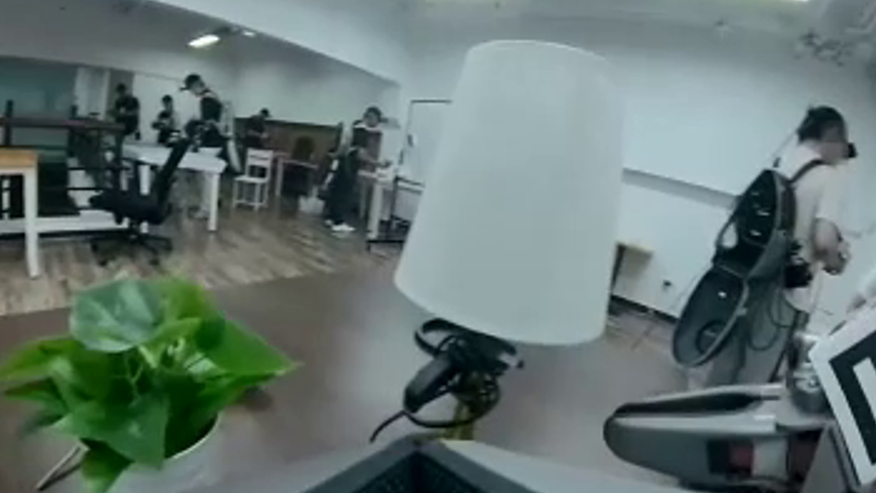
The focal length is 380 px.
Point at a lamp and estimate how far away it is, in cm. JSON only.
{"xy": [511, 201], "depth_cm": 20.6}
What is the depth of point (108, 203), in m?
2.463
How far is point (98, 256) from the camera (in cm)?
236.9
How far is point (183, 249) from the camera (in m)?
2.938
